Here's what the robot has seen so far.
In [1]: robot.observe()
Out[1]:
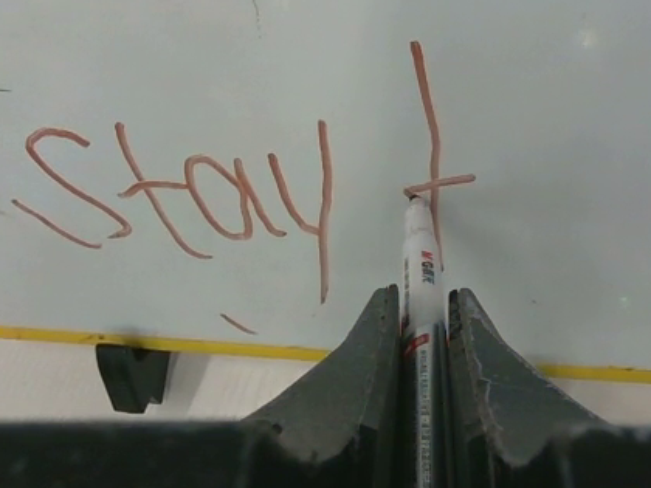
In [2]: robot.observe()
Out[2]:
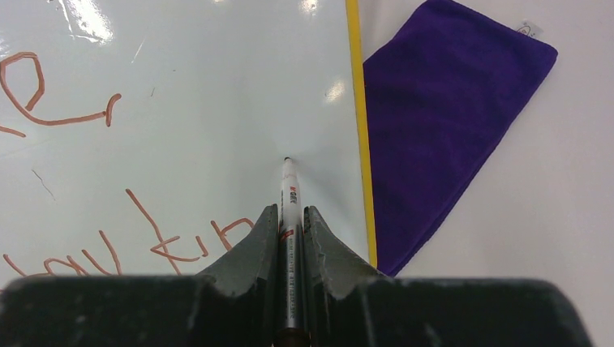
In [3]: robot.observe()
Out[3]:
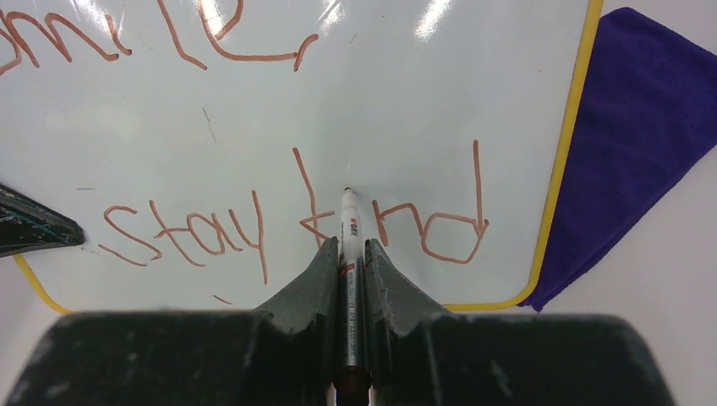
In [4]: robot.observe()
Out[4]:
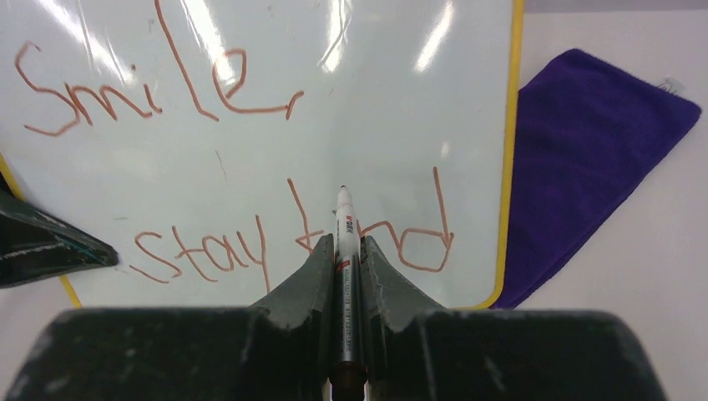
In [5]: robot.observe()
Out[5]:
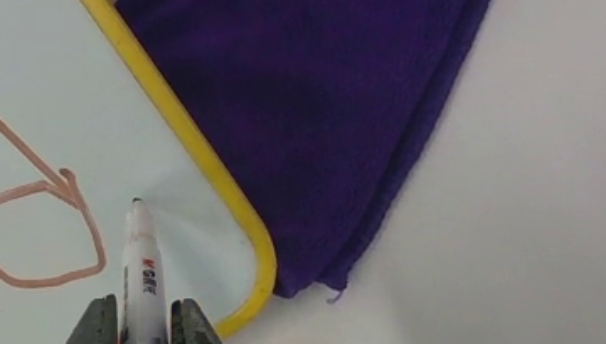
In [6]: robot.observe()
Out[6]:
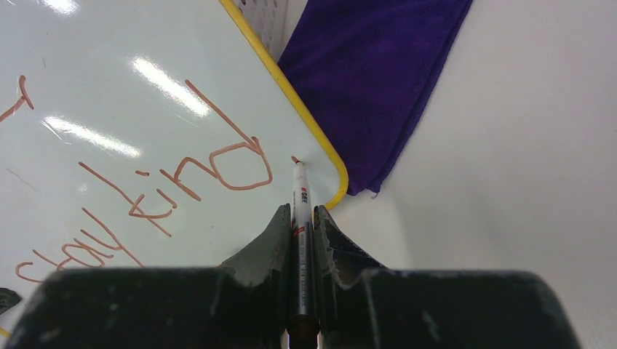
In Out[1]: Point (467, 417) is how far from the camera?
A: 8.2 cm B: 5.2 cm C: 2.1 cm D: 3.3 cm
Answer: A
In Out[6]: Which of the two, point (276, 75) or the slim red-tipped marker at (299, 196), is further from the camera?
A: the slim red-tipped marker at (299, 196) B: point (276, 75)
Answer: B
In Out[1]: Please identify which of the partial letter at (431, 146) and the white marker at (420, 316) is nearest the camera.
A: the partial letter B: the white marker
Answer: B
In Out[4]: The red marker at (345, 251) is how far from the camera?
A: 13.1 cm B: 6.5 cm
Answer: A
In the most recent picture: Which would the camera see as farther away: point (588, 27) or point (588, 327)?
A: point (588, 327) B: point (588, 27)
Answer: B
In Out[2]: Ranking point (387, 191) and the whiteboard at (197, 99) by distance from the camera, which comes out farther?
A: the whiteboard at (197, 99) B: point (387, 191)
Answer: B
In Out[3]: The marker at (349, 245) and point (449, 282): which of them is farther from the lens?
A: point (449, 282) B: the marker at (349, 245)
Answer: A
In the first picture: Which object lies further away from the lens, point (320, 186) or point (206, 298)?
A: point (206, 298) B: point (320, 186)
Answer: A
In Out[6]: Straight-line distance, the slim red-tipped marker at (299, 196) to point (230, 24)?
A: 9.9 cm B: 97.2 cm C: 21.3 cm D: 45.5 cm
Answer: A
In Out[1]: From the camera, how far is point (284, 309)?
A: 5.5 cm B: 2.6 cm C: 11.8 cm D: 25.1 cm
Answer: D
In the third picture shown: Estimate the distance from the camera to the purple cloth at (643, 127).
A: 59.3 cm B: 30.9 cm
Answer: B
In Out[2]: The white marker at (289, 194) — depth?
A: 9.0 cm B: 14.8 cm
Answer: B
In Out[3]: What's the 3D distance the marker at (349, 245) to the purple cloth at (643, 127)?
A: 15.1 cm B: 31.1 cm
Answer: B
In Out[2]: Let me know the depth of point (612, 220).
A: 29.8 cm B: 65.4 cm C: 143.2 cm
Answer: A
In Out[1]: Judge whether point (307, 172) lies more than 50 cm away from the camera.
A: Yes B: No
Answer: B
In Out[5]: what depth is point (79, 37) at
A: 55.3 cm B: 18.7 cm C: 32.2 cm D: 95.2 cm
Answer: B
